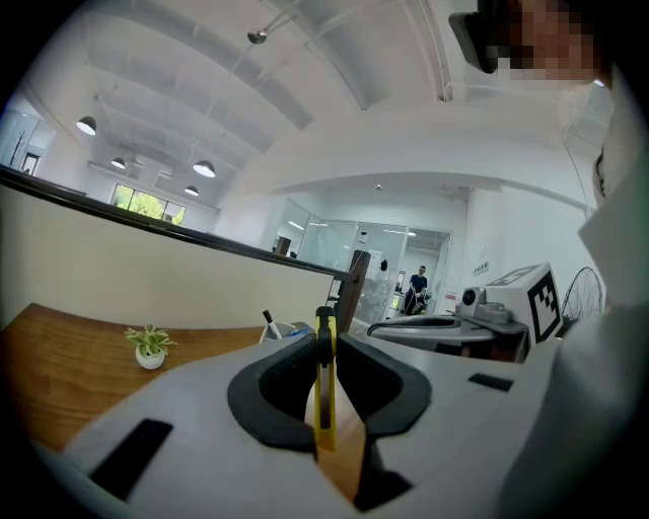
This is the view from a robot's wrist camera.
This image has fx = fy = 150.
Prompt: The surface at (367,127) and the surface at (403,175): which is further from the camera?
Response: The surface at (367,127), I'd say.

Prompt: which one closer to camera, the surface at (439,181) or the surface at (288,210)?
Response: That's the surface at (439,181).

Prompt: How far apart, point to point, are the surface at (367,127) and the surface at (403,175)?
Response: It comes to 1.06 m.

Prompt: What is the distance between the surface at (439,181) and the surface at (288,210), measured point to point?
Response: My estimate is 3.32 m.

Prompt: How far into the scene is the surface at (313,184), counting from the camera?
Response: Approximately 2.27 m.

